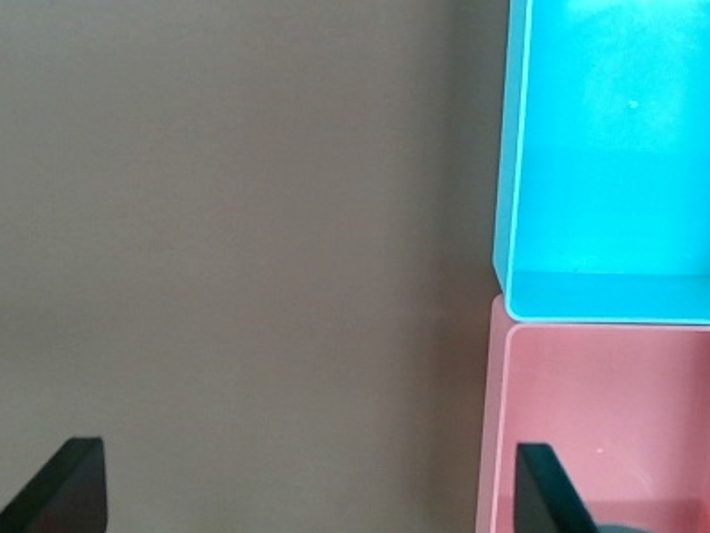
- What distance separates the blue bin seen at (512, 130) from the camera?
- 52.4 centimetres
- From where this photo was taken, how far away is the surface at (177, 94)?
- 58.2 centimetres
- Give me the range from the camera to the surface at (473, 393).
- 65.8 centimetres
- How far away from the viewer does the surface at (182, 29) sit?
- 56.7 centimetres
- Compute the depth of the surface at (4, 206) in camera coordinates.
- 60.8 centimetres
